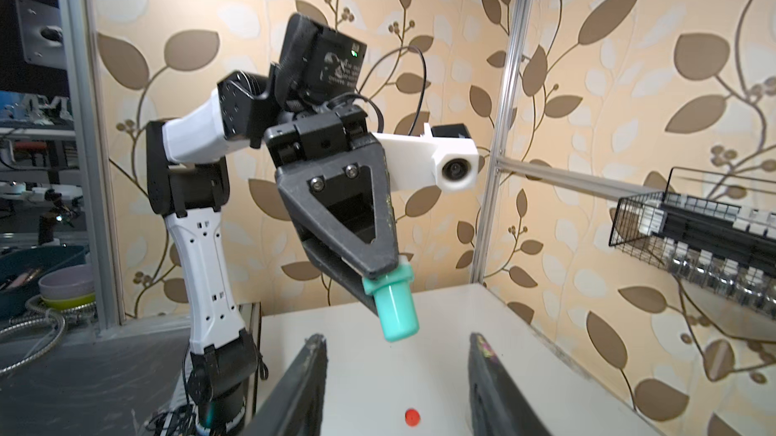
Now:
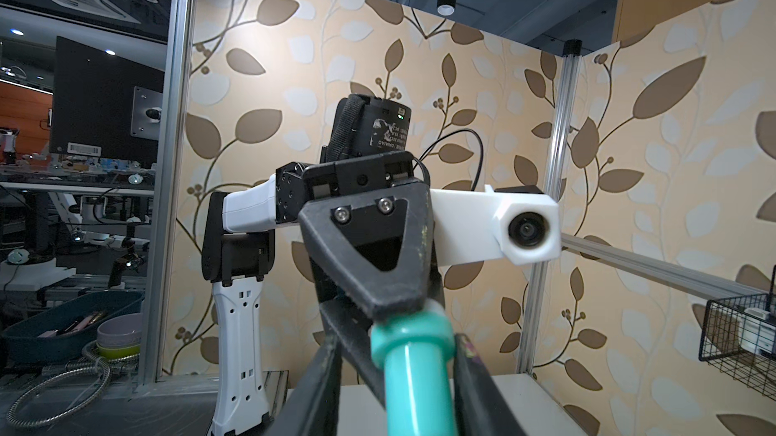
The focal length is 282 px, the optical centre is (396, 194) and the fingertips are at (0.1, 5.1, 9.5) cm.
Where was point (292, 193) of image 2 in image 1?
[238, 106]
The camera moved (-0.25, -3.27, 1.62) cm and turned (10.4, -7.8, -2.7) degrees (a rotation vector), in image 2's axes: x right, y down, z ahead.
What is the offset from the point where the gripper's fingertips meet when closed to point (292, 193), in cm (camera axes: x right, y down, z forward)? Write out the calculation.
Same point in image 1: (238, 106)
Lens distortion: small, but non-square pixels can throw off triangulation
Estimated depth ≈ 29.5 cm
Right of the camera = (x − centre x) × depth / focal length = (292 − 396) × 29.5 / 282 = -10.9 cm
Down from the camera = (y − centre y) × depth / focal length = (193 − 194) × 29.5 / 282 = -0.1 cm
From the fingertips = (right, down, depth) − fingertips = (-10.9, -0.1, 29.5) − (0.1, 5.1, 9.5) = (-11.0, -5.2, 20.0) cm
Between the fingers? no
